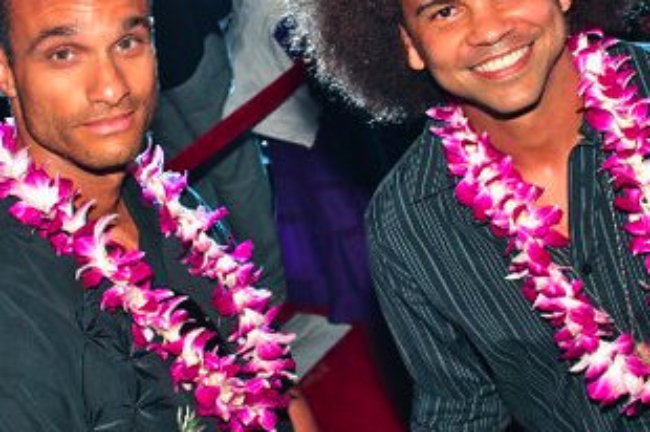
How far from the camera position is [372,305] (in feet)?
14.9

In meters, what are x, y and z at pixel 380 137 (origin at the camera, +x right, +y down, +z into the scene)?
(0.20, -0.28, 4.37)

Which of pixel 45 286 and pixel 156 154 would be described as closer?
pixel 45 286

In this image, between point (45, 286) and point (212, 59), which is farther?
point (212, 59)

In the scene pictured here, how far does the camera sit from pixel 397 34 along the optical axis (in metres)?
2.10

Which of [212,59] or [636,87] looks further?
[212,59]

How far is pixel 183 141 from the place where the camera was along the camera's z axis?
438 centimetres

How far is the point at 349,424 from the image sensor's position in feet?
13.7

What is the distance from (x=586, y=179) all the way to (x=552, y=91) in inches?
6.0

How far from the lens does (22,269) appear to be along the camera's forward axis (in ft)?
6.02

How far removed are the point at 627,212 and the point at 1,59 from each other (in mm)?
1063

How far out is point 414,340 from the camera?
2073mm

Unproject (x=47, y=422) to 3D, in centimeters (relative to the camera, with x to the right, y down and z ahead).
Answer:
(-39, 29, 172)

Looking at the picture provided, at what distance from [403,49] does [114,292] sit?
0.65 metres

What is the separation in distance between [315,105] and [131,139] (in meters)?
2.34

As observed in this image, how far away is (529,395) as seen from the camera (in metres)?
2.04

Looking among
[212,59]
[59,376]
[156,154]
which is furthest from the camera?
[212,59]

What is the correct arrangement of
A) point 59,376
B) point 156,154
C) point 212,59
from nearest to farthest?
1. point 59,376
2. point 156,154
3. point 212,59

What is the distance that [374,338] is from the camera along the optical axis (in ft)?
14.6

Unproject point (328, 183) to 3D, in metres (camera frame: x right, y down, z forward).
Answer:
(0.01, -0.13, 4.76)

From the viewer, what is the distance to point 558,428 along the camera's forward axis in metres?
2.02

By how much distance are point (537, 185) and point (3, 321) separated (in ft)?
2.88

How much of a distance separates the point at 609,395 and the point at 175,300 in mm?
724
